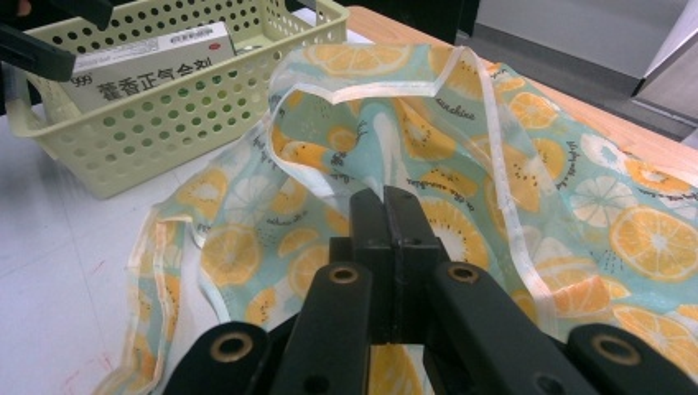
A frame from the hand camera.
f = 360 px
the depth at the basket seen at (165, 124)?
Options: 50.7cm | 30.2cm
30.2cm
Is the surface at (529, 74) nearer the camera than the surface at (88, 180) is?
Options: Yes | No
No
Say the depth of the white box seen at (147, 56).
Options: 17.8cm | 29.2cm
29.2cm
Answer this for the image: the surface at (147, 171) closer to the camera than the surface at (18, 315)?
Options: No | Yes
No
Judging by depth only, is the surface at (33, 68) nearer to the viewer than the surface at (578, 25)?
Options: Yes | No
Yes
